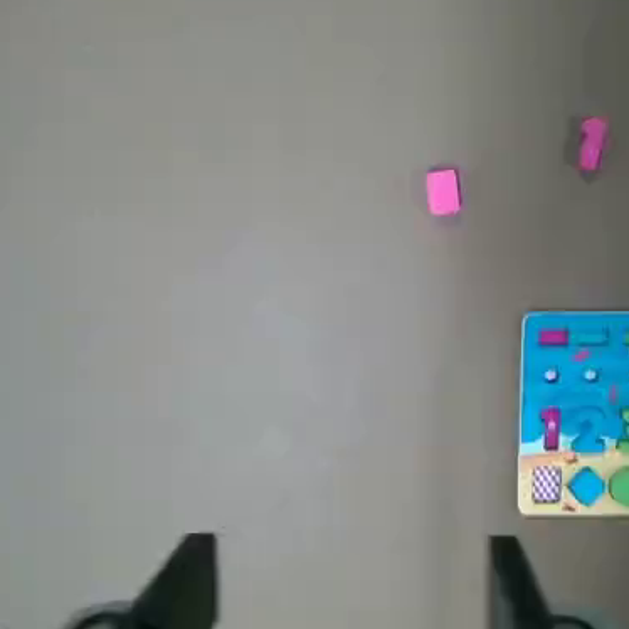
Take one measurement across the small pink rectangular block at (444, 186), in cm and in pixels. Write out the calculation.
Real size ≈ 3.4 cm
Edges: (444, 169), (444, 214)
Size in pixels = 214 − 169 = 45 px
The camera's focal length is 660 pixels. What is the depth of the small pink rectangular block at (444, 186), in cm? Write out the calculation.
Distance from the camera = focal length × real size ÷ size in pixels = 660 × 3.4 ÷ 45 = 49.9 cm
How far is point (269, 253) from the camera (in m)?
0.529
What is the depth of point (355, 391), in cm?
55.2
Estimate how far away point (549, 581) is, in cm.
58.2
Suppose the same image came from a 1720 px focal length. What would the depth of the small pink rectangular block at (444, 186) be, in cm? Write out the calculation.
Distance from the camera = focal length × real size ÷ size in pixels = 1720 × 3.4 ÷ 45 = 130.0 cm
